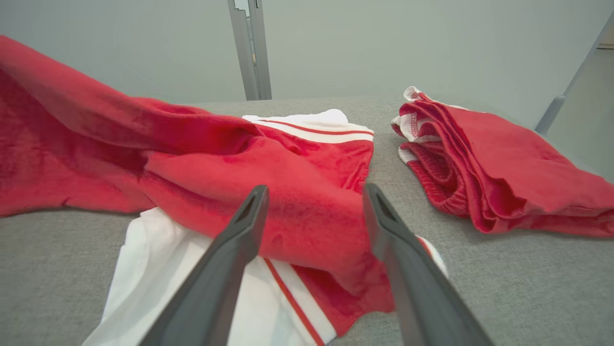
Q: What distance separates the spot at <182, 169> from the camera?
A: 16.3 centimeters
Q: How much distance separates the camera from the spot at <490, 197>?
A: 16.6 centimeters
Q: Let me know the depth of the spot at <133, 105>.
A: 15.9 centimeters
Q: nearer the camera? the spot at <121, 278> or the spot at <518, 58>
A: the spot at <121, 278>
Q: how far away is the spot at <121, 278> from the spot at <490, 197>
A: 25.2 centimeters
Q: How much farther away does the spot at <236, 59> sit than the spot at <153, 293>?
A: 48.0 centimeters
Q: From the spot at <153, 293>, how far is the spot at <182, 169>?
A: 8.0 centimeters
